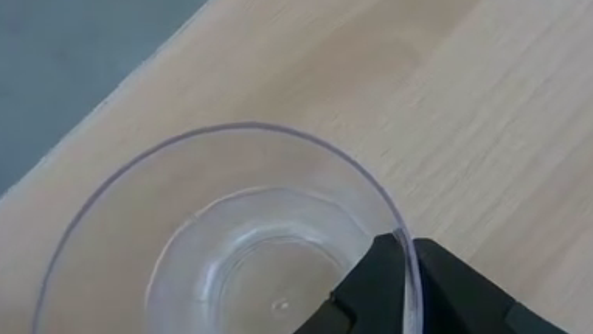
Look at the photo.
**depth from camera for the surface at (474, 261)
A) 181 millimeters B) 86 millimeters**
A

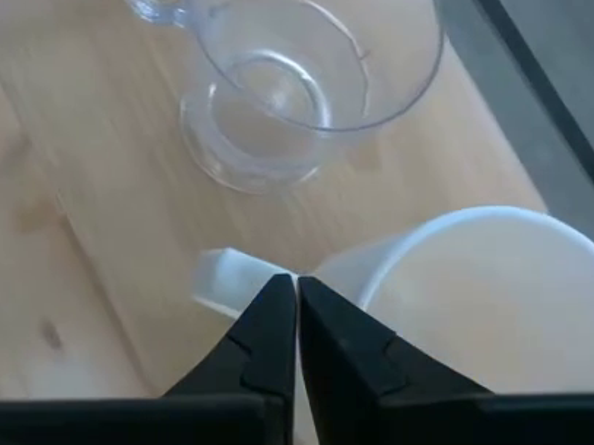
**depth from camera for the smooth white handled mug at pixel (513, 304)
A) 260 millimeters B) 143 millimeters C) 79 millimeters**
B

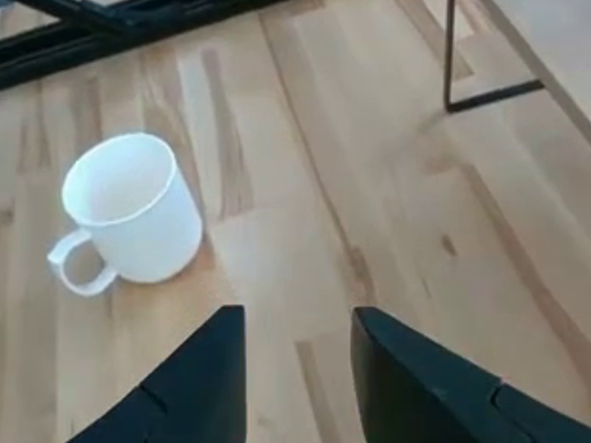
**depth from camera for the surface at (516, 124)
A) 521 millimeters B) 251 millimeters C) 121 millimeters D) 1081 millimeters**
A

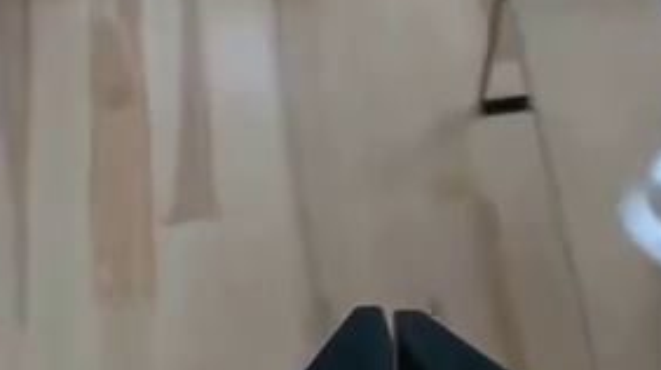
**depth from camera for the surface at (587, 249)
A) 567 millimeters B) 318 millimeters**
B

